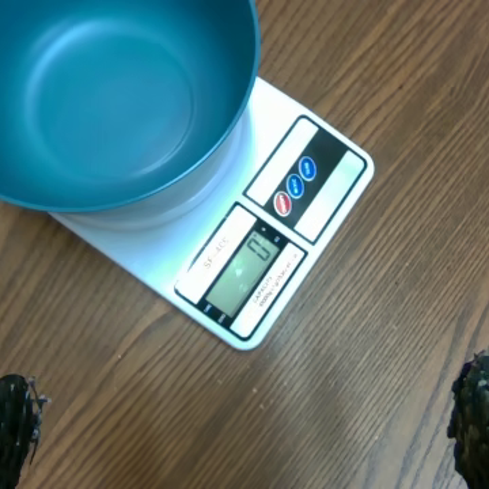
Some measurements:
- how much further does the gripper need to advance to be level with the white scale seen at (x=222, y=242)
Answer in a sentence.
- For the fingertips to be even with the white scale seen at (x=222, y=242), the arm must advance 6.8 inches.
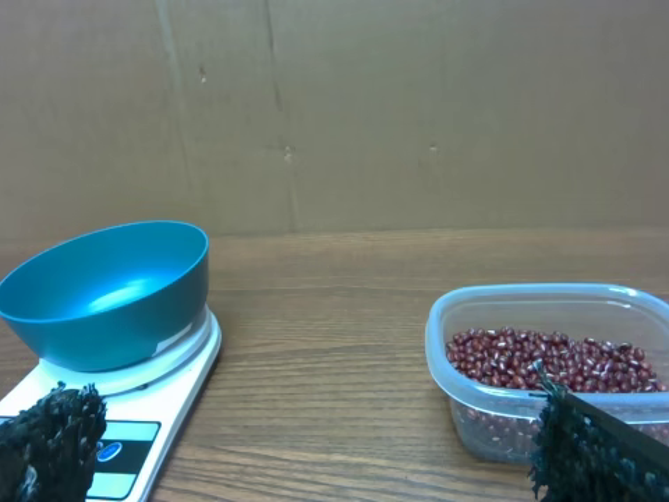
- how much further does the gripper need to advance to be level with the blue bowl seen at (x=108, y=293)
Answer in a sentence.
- For the fingertips to be even with the blue bowl seen at (x=108, y=293), the arm must advance 12.0 inches.
